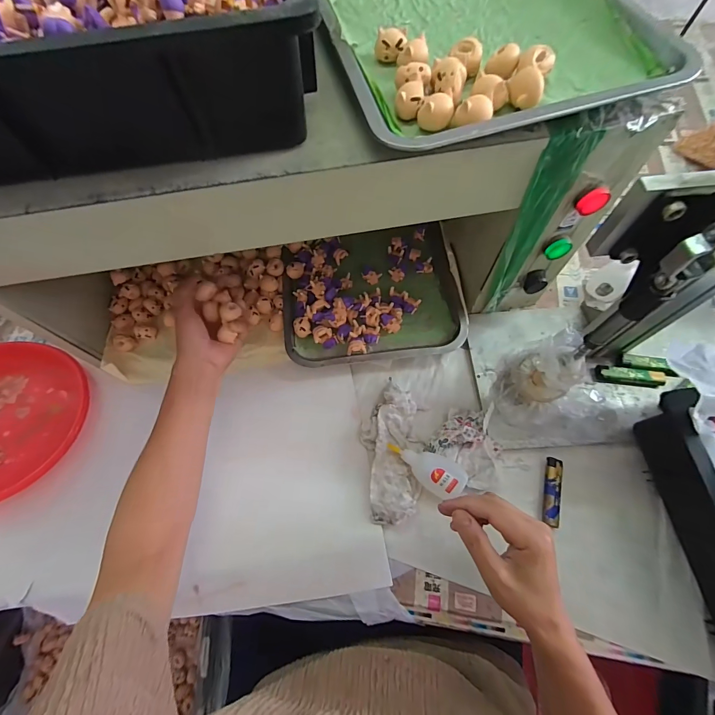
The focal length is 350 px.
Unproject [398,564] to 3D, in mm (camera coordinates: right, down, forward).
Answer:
(48, 246, 407)

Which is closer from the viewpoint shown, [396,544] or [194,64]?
[194,64]

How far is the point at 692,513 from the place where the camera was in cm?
37.6

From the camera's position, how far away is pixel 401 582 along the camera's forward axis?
0.400 meters

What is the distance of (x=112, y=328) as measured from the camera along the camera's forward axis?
1.673 feet

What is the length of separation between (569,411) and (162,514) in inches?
18.90

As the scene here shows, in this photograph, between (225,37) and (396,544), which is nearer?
(225,37)

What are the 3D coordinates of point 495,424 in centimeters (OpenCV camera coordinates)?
(18.2, 9.0, 46.7)

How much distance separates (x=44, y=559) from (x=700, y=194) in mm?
724

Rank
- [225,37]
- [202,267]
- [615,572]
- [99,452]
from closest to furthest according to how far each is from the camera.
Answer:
1. [225,37]
2. [615,572]
3. [99,452]
4. [202,267]

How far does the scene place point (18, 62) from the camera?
20.4cm

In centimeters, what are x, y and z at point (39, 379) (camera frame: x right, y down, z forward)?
(-47.3, 3.4, 49.6)

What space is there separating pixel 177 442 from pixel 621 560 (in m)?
0.520

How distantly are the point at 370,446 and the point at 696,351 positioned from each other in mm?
358

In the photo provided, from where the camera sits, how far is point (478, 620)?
0.386 m

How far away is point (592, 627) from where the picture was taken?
0.382 m

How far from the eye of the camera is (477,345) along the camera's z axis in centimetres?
50.8

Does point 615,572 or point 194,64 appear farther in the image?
point 615,572

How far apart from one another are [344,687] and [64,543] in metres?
0.387

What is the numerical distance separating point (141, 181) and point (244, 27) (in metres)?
0.140

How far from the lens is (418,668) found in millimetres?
361

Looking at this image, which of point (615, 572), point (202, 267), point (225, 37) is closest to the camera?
point (225, 37)

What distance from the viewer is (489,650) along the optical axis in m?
0.450
